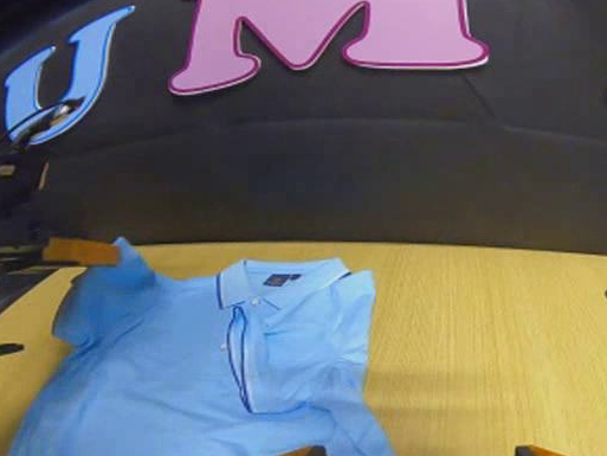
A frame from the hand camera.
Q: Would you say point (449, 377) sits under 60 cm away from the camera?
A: yes
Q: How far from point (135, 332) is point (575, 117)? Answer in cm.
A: approx. 64.1 cm
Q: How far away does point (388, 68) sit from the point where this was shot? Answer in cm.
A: approx. 37.6 cm
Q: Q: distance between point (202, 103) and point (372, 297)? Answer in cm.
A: approx. 40.2 cm
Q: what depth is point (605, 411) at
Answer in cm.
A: approx. 17.3 cm
